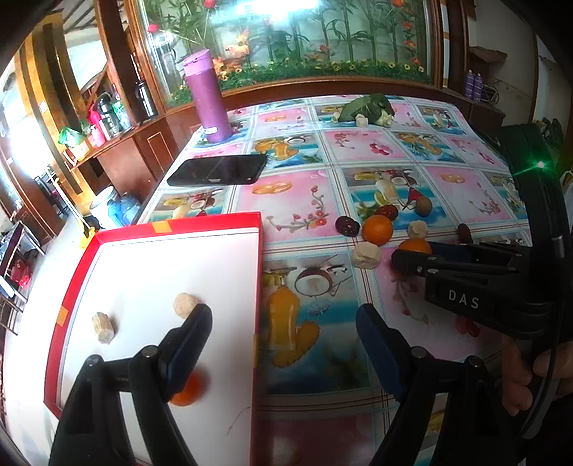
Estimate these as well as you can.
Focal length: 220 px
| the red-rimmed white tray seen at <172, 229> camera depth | 236 mm |
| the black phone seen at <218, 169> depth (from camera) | 327 mm |
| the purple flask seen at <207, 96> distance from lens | 359 mm |
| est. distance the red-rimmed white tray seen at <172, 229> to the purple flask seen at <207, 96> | 316 mm |
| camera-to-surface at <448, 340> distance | 135 mm |
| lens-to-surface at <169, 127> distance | 1133 mm |
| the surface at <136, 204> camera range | 1287 mm |
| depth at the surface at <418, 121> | 407 mm |
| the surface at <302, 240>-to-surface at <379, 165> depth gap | 67 mm |
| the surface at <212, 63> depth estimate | 314 mm |
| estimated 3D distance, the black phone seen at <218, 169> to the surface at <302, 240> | 197 mm |
